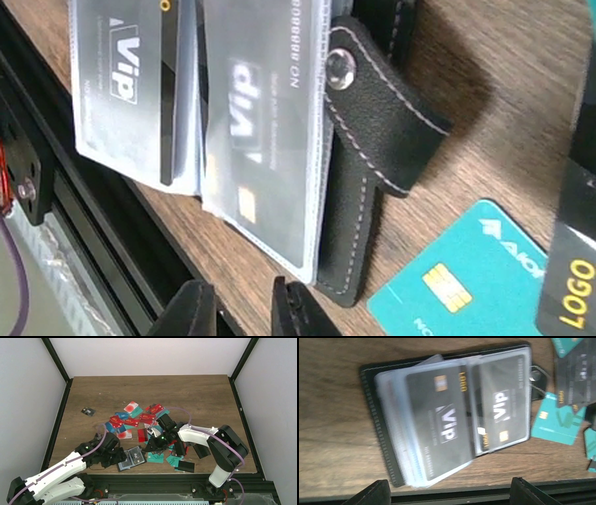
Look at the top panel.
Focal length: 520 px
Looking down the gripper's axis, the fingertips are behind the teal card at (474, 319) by 2.2 cm.
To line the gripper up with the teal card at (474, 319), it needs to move 5.6 cm to the right.
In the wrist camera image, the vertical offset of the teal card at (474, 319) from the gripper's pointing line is 2.4 cm down.
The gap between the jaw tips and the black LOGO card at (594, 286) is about 7.0 cm.
